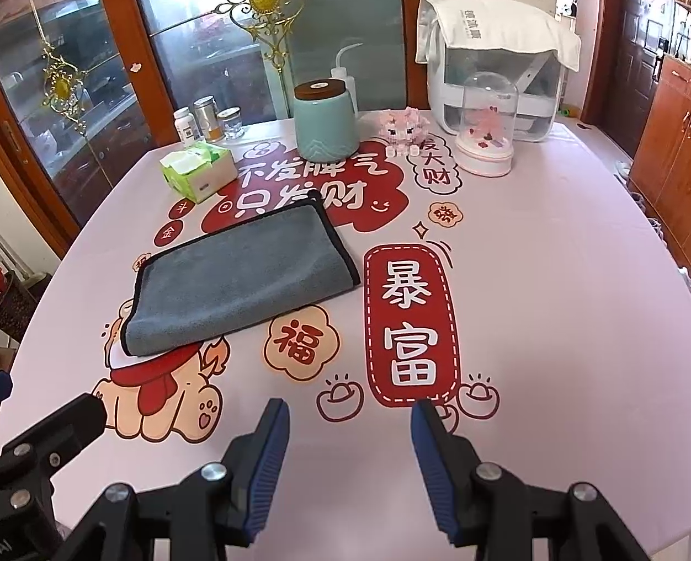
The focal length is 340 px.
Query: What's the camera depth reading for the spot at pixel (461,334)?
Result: The depth of the spot at pixel (461,334) is 33.8 cm.
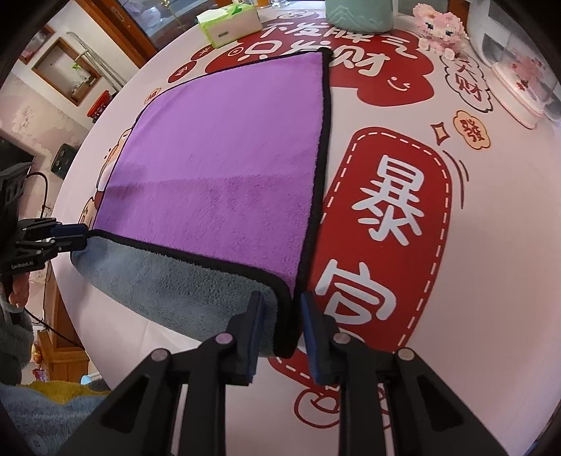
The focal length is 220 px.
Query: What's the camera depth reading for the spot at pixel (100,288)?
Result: The depth of the spot at pixel (100,288) is 16.7 cm.
